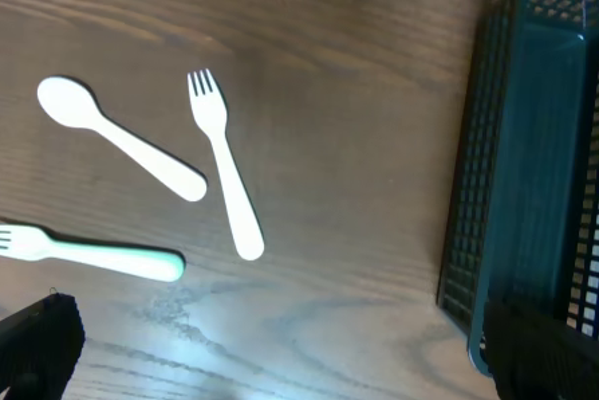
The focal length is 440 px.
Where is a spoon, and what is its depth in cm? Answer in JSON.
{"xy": [67, 101], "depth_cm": 35.1}
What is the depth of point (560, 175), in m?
0.376
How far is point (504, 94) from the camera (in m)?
0.299
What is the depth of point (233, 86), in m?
0.364
